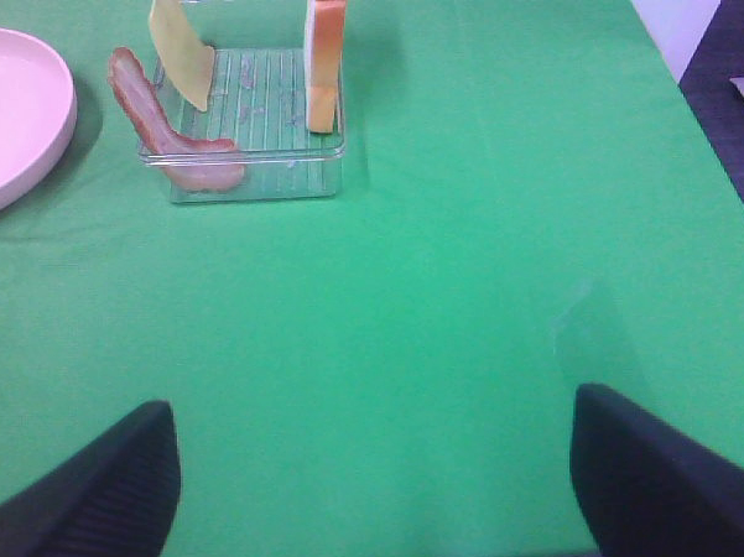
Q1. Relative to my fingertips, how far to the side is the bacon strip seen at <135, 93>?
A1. Left 13.8 centimetres.

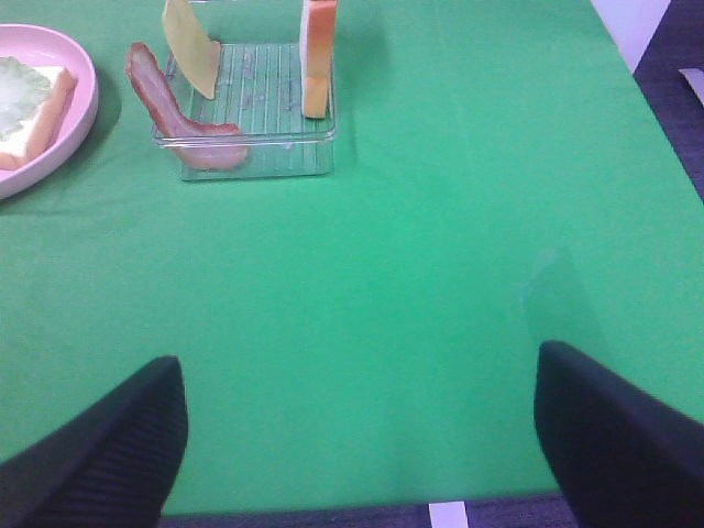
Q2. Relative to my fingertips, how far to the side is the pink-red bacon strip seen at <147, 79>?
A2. Left 13.7 centimetres.

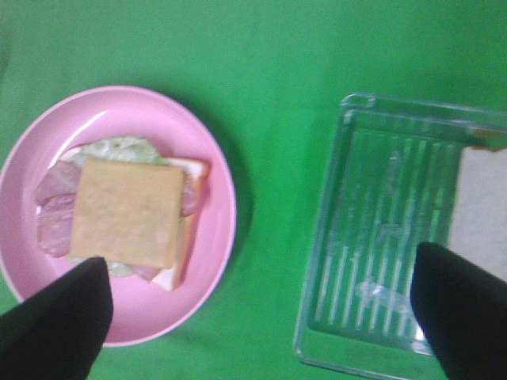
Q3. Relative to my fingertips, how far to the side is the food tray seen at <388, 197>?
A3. Right 11.6 centimetres.

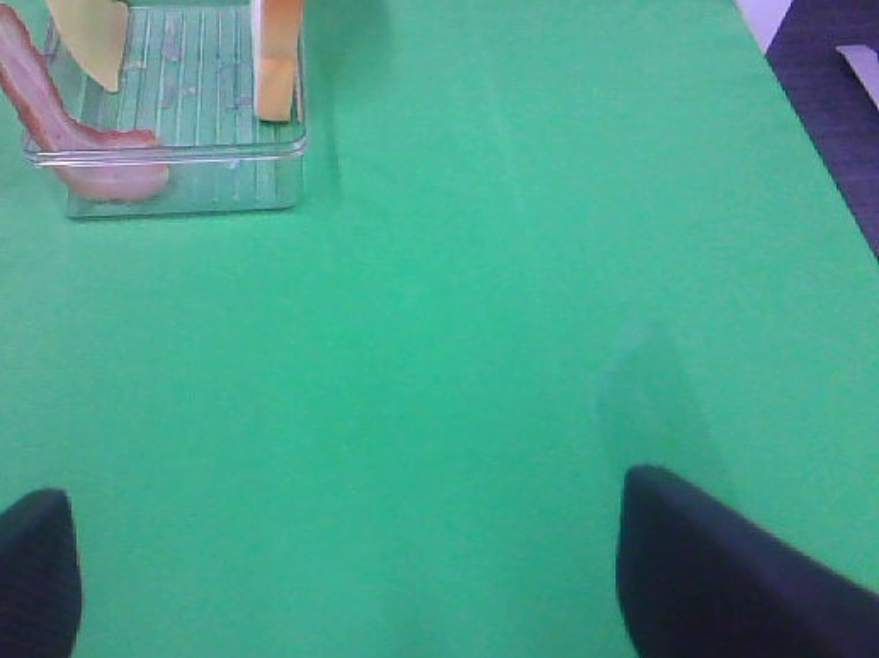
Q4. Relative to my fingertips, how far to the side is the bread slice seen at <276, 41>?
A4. Left 2.2 centimetres.

